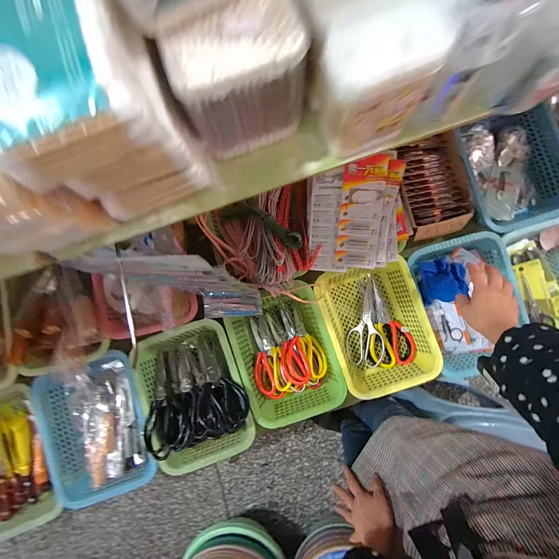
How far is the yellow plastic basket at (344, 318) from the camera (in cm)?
66.6
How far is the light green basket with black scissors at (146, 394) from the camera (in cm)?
62.7
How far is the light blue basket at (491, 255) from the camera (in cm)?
63.8
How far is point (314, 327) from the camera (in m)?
0.628
